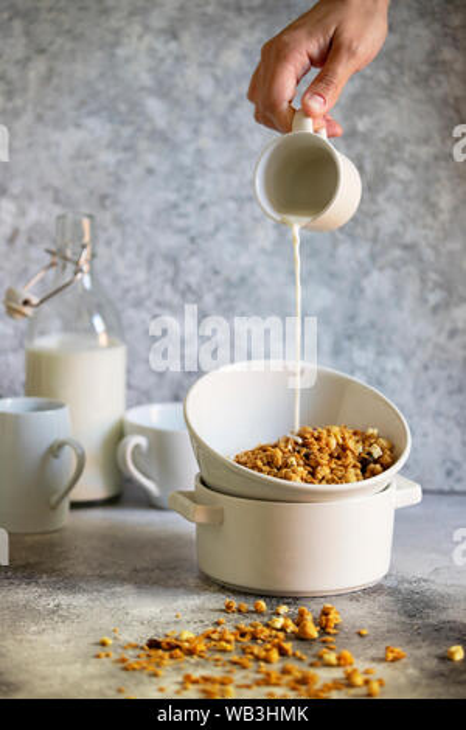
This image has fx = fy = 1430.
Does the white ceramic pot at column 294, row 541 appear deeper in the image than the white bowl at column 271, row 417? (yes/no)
No.

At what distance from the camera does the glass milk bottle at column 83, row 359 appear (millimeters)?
It's 1160 millimetres away.

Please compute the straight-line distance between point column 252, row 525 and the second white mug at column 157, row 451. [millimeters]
Roughly 218 millimetres in a straight line.

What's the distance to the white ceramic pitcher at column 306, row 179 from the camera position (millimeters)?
That's 1052 millimetres.

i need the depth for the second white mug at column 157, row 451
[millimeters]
1153 millimetres.

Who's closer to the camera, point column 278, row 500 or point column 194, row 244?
Point column 278, row 500, by the look of it.

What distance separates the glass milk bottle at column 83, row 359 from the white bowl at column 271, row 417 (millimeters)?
I'd say 173 millimetres.

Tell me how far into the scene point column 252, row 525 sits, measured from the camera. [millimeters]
It's roughly 950 millimetres from the lens.

